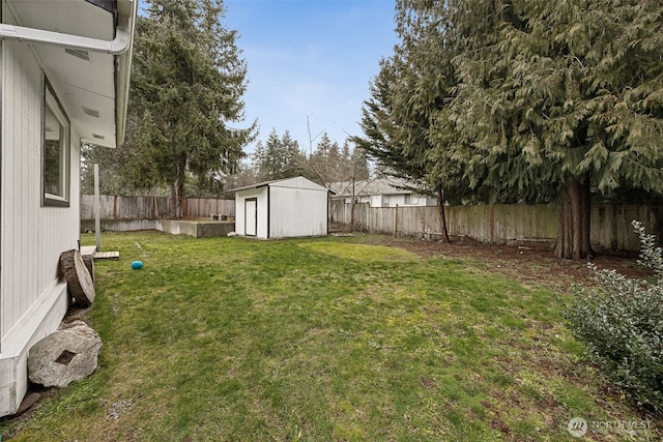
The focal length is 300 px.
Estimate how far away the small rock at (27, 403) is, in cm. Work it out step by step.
Endpoints: (16, 413), (38, 392)
Real size: about 20.6 cm
Size in pixels = sqrt((38 - 16)^2 + (413 - 392)^2) = 30 px
Depth = focal length * real size / size in pixels = 300 * 20.6 / 30 = 206.0 cm
